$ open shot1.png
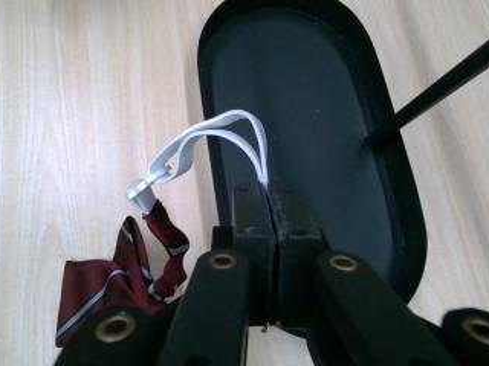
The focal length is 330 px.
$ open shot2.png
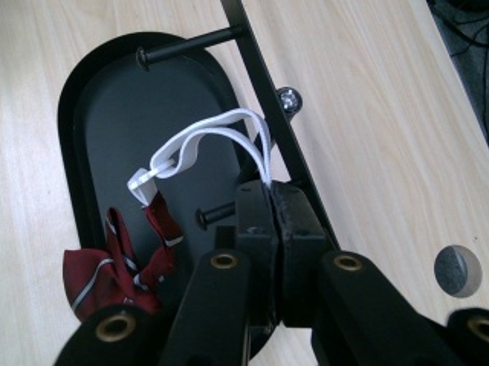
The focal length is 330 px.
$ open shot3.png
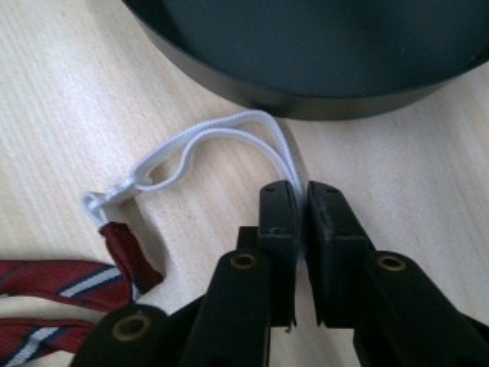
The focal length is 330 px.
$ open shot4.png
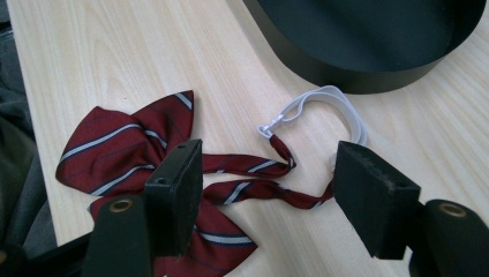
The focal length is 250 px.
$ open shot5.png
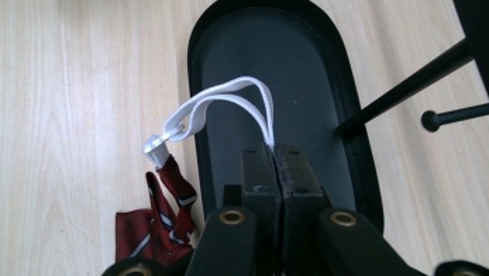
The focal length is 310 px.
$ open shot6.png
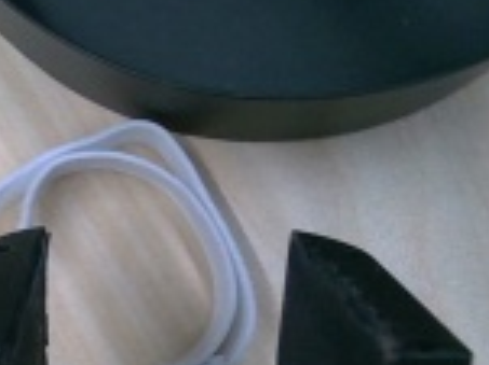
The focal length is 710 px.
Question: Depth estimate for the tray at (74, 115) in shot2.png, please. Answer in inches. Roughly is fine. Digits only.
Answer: 12

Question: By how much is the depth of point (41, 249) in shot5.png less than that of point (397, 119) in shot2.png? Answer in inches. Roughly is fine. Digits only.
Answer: 3

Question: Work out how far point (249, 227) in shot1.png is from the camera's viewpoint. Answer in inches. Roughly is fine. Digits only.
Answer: 3

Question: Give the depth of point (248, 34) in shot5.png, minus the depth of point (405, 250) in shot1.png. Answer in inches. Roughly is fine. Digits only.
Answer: 2

